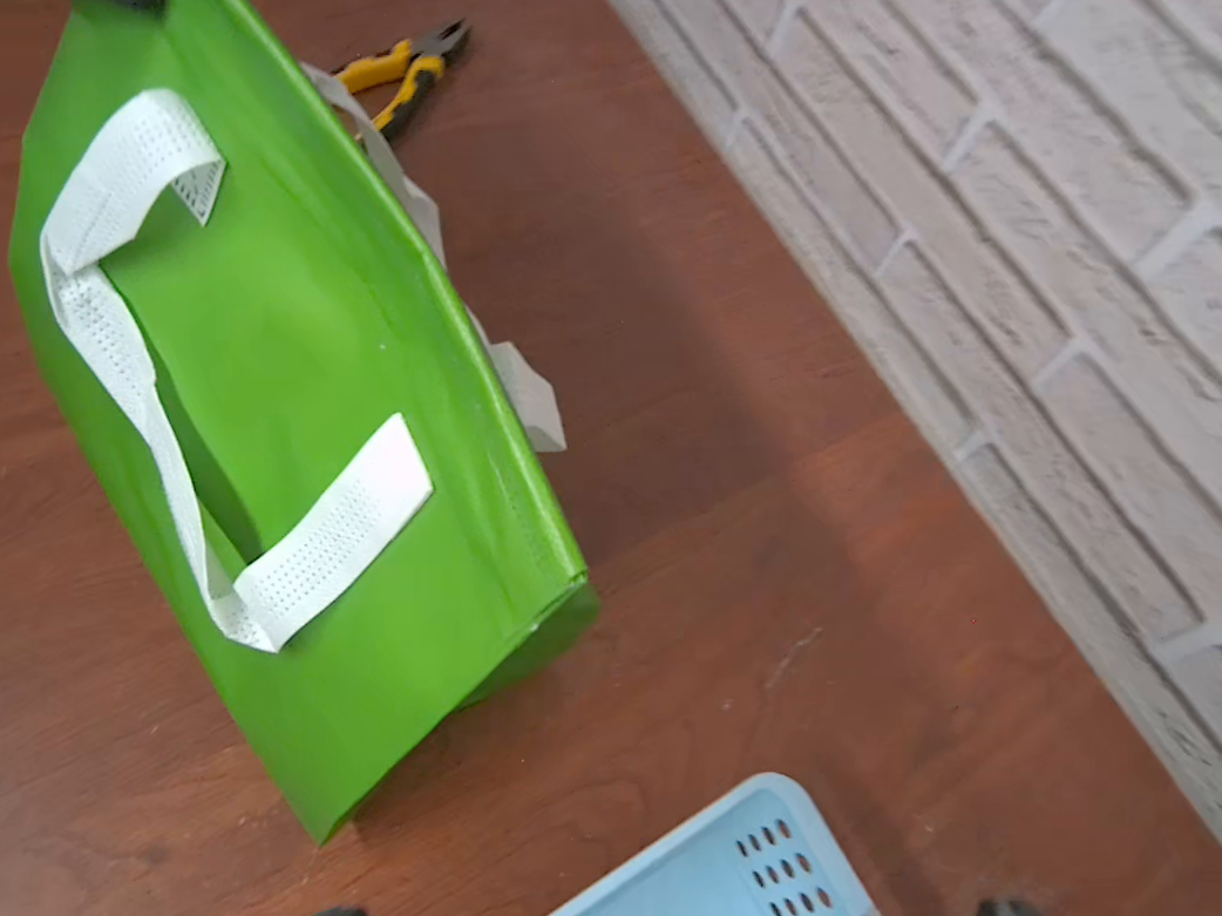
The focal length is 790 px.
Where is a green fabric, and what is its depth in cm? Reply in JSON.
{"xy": [296, 310], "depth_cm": 24.0}
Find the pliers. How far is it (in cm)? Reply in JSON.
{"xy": [421, 56], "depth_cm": 57.5}
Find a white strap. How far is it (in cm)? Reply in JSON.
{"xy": [147, 154], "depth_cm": 24.2}
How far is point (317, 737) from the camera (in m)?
0.29
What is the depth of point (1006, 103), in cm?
45.4
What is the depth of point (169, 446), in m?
0.26
